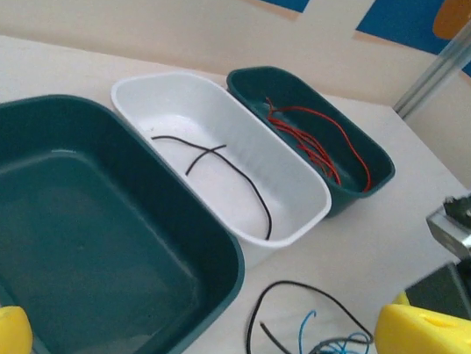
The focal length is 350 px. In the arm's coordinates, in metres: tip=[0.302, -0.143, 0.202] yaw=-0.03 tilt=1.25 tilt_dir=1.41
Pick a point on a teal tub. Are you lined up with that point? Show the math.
Teal tub: at (46, 205)
Going straight down, the gripper lands: below the picture
Offset right in the picture ≈ -0.082 m
Offset up in the picture ≈ 0.172 m
Picture right, in the arm's axes = (cos(yaw), sin(yaw)) = (cos(-0.03), sin(-0.03)) = (1.000, -0.030)
Picture up, in the arm's axes = (-sin(yaw), cos(yaw)) = (0.030, 1.000)
Move = offset right * picture right + offset up * picture up = -0.082 * (1.000, -0.030) + 0.172 * (0.030, 1.000) = (-0.077, 0.174) m
Target = tip + move = (0.302, -0.143) + (-0.077, 0.174) = (0.225, 0.031) m
Distance to move = sqrt((-0.077)^2 + 0.174^2) = 0.190 m
Lined up (within 0.02 m)? 0.190 >= 0.02, so no
